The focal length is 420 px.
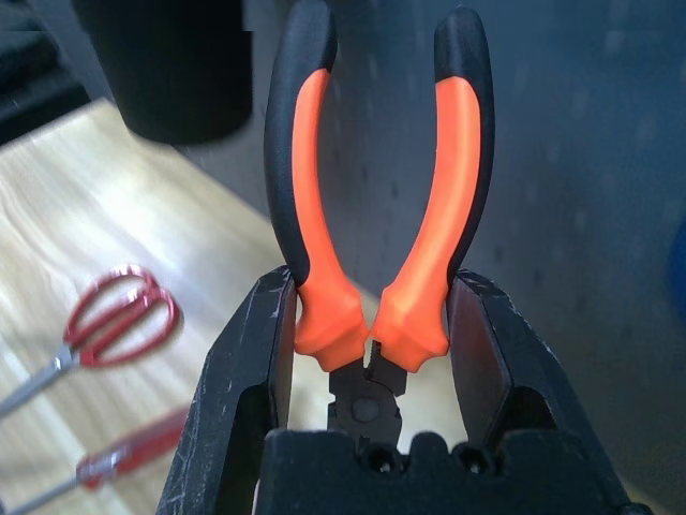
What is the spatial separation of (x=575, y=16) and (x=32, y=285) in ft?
1.494

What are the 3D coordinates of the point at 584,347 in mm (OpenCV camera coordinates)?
(145, 51, 244)

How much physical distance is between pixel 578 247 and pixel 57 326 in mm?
401

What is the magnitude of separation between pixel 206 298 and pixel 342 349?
0.295 m

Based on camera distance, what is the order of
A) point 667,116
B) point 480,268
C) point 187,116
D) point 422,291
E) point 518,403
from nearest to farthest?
point 518,403 → point 422,291 → point 667,116 → point 187,116 → point 480,268

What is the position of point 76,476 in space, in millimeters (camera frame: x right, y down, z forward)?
(-181, 152, 293)

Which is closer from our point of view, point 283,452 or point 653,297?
point 283,452

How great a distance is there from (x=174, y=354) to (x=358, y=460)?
32.7cm

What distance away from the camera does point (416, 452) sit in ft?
0.203

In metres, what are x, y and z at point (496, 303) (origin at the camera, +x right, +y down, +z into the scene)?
(0.038, 0.011, 0.101)

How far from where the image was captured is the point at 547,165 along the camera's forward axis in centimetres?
18.7

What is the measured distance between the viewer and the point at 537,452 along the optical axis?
0.062 m

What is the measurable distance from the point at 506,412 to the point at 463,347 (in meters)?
0.024

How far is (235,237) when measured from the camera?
16.86 inches

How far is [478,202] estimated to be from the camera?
0.110m

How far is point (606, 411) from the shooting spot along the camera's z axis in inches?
10.52

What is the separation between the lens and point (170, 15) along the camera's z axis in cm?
15.1

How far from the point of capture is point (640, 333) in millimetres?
211

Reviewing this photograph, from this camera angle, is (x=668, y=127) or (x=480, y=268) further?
(x=480, y=268)

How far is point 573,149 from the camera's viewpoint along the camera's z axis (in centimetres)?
17.4

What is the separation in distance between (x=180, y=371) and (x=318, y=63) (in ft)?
1.003

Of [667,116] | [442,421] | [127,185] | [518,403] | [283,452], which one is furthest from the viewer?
[127,185]
